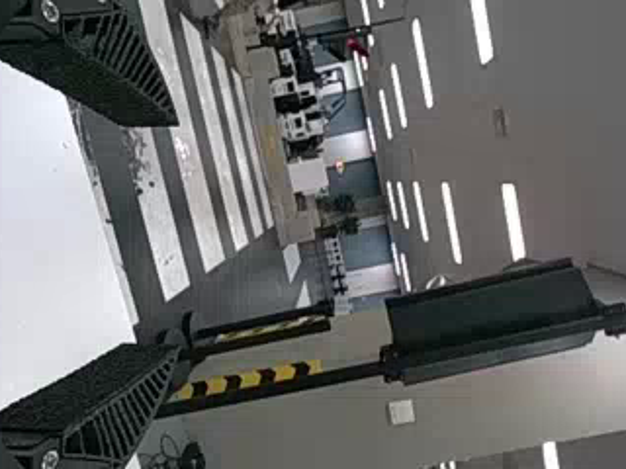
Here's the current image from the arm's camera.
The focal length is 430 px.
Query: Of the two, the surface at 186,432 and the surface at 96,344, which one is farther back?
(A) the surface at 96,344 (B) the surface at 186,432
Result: B
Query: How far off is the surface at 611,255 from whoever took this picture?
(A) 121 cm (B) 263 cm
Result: B
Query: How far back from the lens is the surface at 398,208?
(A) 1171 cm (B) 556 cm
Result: A
